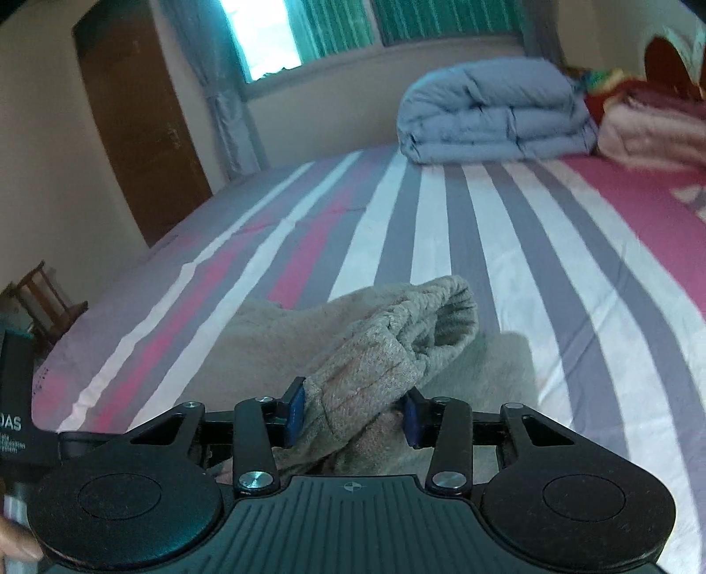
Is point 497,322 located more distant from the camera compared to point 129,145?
No.
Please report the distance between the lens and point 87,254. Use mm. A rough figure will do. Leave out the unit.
1702
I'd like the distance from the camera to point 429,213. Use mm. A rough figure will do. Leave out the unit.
547
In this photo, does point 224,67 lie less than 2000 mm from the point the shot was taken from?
Yes.
